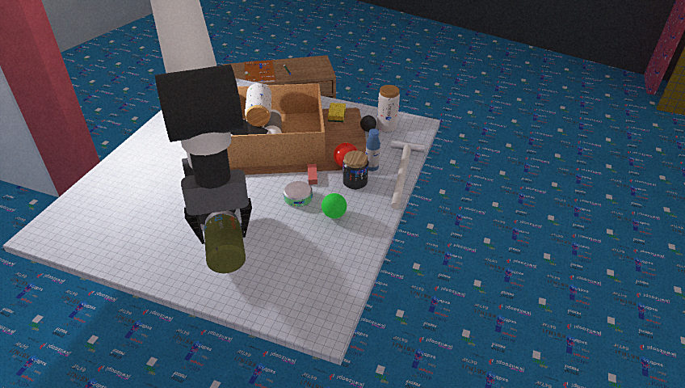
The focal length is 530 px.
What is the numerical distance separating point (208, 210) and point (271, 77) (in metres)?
2.072

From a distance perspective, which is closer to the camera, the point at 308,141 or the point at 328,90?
the point at 308,141

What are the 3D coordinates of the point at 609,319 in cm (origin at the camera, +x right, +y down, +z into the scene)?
(117.4, 55.2, 233.4)

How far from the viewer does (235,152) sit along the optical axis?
5.415 ft

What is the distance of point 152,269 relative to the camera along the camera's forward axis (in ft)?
4.496

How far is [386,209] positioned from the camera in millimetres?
1551

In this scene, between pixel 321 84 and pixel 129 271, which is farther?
pixel 321 84

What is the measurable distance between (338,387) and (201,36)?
5.299 feet

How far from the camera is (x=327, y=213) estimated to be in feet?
4.875

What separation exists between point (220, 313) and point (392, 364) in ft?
3.588

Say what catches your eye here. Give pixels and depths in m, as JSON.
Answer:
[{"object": "jar", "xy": [224, 242], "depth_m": 0.927}, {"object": "hammer", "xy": [403, 167], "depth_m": 1.661}, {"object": "ball", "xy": [367, 123], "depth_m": 1.807}]

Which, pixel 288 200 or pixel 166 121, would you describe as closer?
pixel 166 121

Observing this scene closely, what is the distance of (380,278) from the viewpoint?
2.495 m

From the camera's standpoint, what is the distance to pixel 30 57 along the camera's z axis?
2242 mm

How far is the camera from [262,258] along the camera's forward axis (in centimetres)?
140.4

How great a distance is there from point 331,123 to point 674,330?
1745mm

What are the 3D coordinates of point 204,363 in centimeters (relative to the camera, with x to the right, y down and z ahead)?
(-55.8, 68.6, 215.1)

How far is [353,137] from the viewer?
1.823 m
